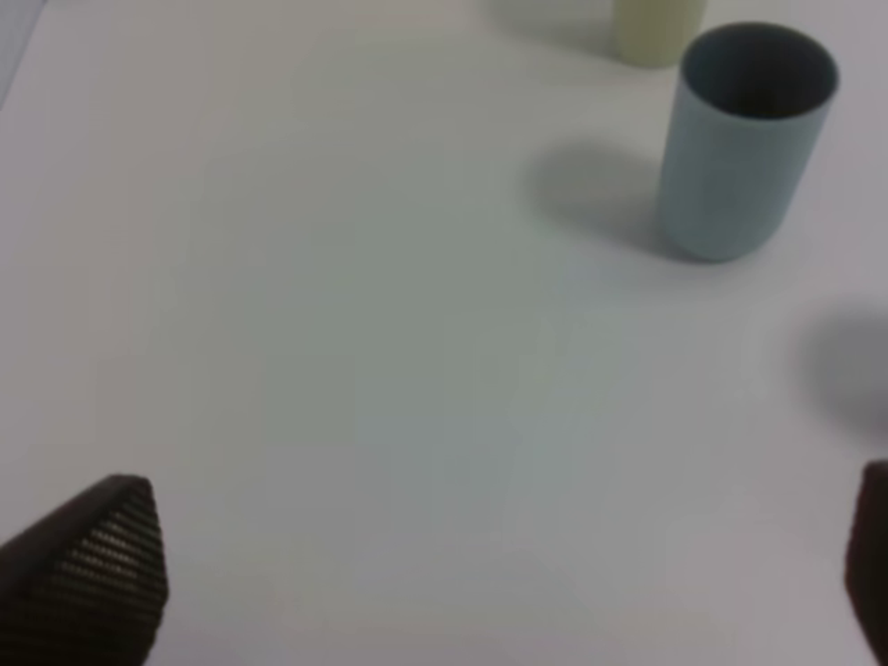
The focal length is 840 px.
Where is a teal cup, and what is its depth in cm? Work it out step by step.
Location: (759, 83)
Edge pixels: (673, 115), (805, 167)
Size in the image = √((805 - 673)² + (167 - 115)²) = 142 px
Physical size ≈ 6.6 cm
Depth = focal length × physical size / size in the image = 840 × 6.6 / 142 = 39.0 cm
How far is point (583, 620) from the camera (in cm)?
33.7
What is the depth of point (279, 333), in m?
0.438
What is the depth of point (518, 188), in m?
0.491
